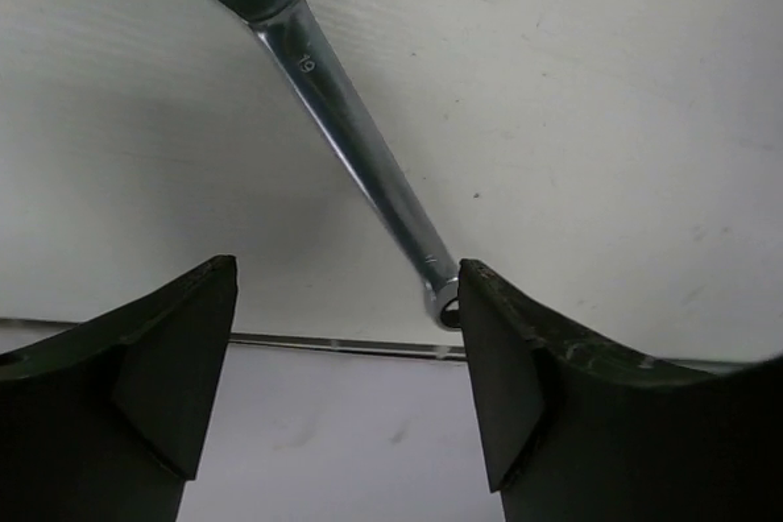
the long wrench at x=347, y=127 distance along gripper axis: 7 centimetres
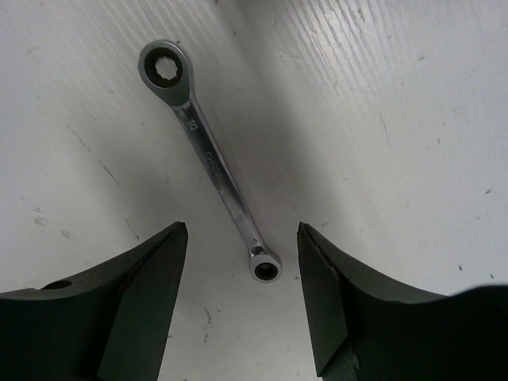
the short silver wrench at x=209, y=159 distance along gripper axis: 3 centimetres
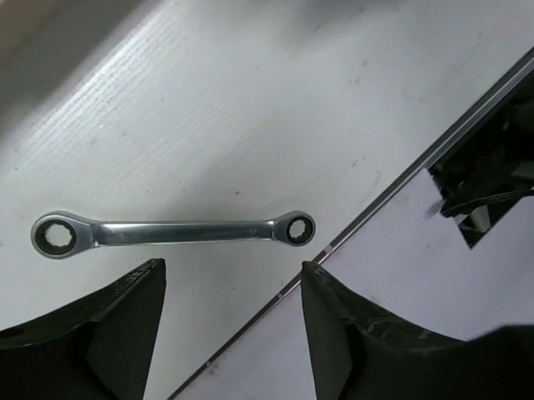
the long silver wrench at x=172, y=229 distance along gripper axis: 11 centimetres
